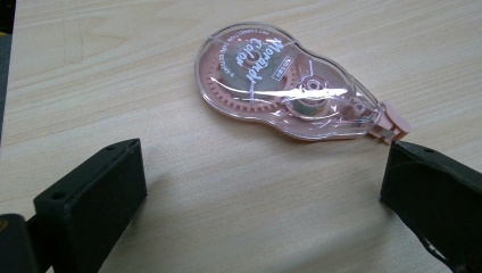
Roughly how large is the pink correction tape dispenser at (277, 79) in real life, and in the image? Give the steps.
Real size ~ 9.3 cm
Edge pixels: (199, 54), (408, 123)
Apparent size = sqrt((408 - 199)**2 + (123 - 54)**2) = 220 px
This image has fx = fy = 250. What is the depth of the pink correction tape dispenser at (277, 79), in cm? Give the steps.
Distance = focal length * real size / apparent size = 250 * 9.3 / 220 = 10.6 cm
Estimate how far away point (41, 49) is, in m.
0.134
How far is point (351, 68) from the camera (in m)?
0.127
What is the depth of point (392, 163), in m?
0.081
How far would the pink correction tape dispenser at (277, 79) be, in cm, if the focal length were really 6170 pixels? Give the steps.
Distance = focal length * real size / apparent size = 6170 * 9.3 / 220 = 260.8 cm
